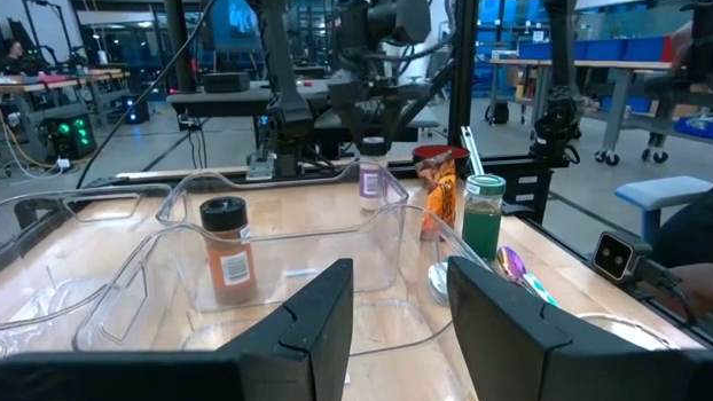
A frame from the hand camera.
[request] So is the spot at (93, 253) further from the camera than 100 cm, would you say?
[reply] No
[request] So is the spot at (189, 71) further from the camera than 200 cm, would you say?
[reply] No
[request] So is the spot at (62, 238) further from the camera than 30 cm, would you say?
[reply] Yes
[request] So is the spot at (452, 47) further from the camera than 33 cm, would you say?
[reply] Yes
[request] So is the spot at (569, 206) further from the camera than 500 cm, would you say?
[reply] No
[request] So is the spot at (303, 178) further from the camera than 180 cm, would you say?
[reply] No
